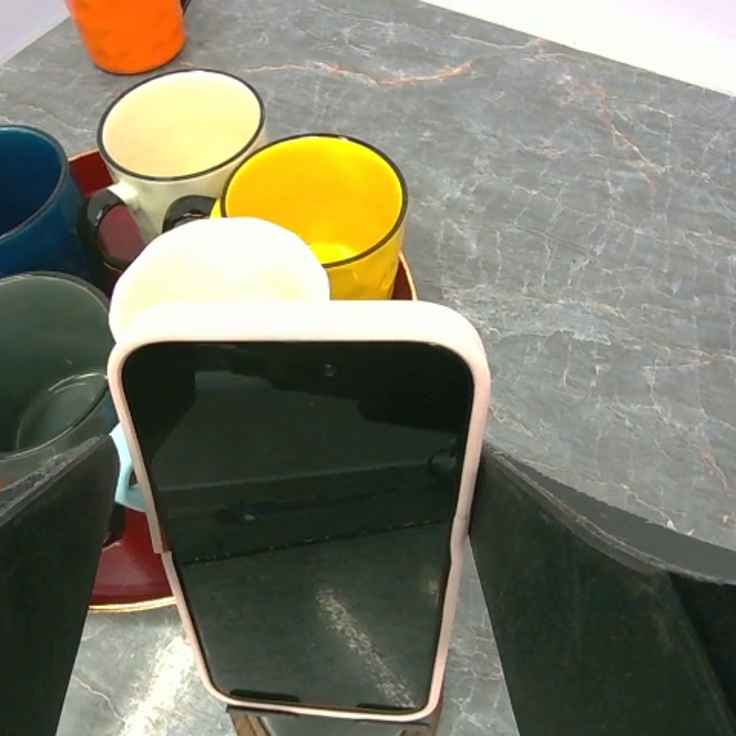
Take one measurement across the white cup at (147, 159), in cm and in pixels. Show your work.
Physical size ~ 10.6 cm
Opposite edges: (89, 199), (253, 88)
Size in the image = sqrt((253 - 89)**2 + (199 - 88)**2) = 198 px
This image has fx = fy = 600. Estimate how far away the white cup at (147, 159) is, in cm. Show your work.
Distance = focal length * physical size / size in the image = 600 * 10.6 / 198 = 32.1 cm
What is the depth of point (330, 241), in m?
0.34
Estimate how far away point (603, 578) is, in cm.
8.0
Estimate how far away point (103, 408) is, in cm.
23.7
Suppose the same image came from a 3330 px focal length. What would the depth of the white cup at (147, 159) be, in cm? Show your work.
Distance = focal length * physical size / size in the image = 3330 * 10.6 / 198 = 178.3 cm
